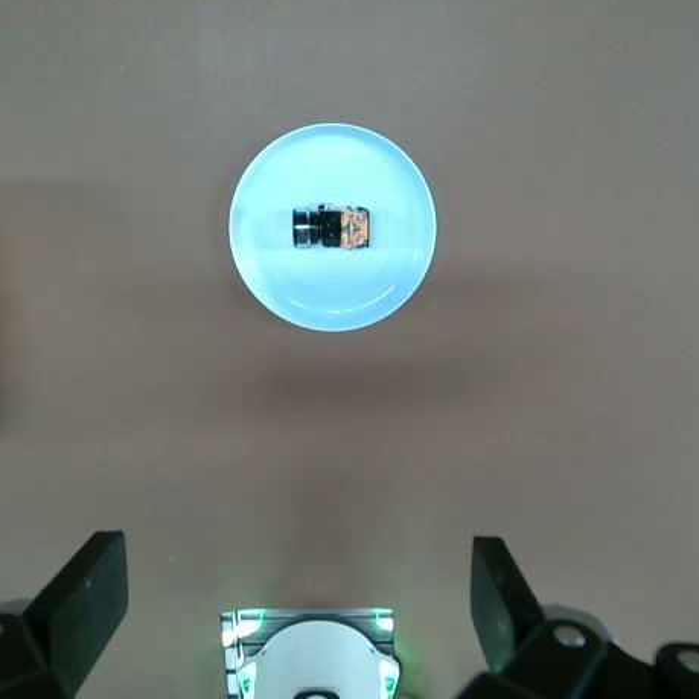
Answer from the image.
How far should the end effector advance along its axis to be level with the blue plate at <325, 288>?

~40 cm

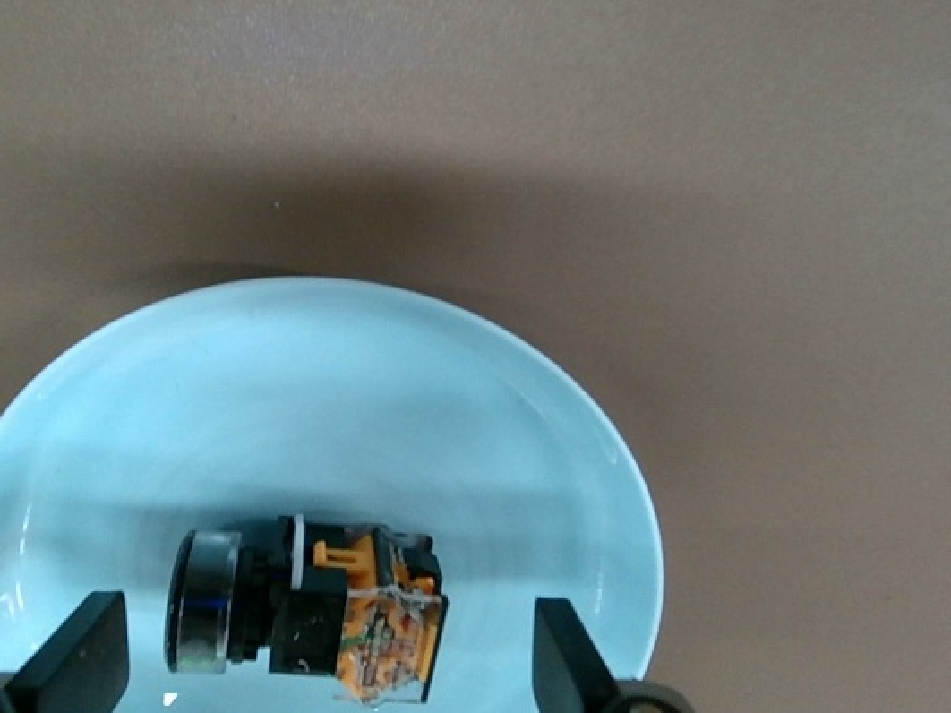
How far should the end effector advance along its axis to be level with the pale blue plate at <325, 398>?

~2 cm

